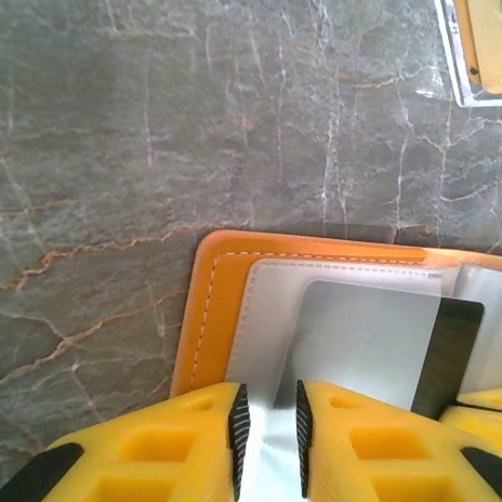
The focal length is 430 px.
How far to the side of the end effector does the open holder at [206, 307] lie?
Left by 0.5 inches
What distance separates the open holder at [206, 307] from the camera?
Approx. 3.2 inches
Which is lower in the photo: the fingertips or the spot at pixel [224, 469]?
The spot at pixel [224, 469]
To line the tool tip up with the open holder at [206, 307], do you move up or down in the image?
Up
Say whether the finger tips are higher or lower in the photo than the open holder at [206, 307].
Lower
